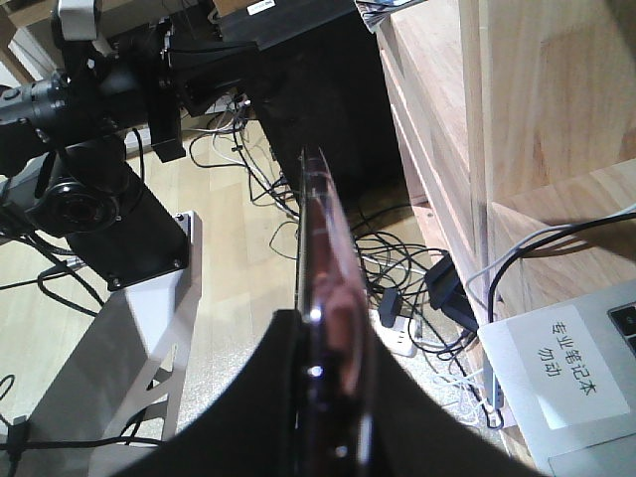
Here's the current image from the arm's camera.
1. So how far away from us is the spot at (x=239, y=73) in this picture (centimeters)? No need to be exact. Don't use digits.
Forty centimetres.
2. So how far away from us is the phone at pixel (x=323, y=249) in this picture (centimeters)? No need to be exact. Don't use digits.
Ten centimetres.
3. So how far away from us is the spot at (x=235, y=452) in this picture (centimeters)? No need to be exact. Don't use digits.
Six centimetres.
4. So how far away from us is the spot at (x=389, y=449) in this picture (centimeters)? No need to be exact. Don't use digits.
Six centimetres.
